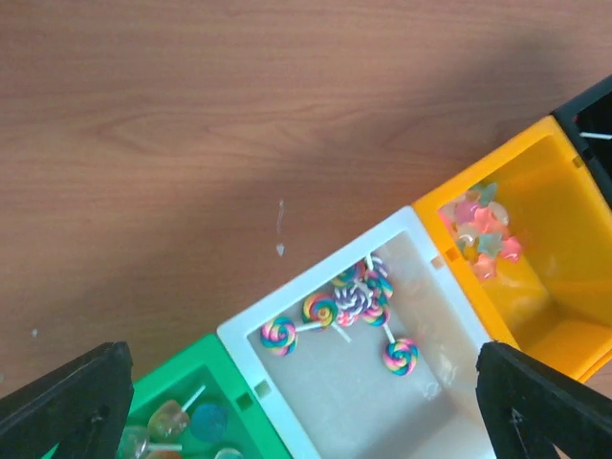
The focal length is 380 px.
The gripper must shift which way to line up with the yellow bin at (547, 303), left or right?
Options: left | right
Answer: right
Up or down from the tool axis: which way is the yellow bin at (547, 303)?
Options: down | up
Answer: down
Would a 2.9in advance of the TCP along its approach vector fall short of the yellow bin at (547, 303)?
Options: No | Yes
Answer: Yes
